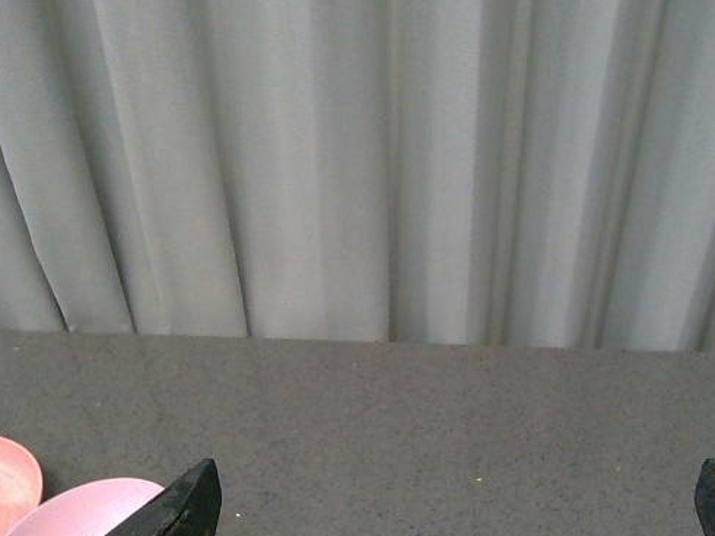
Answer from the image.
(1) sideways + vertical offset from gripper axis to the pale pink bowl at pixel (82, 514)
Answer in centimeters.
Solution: The gripper should go 25 cm to the left and 26 cm down.
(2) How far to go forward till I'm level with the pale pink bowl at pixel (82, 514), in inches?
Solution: Still 9 in.
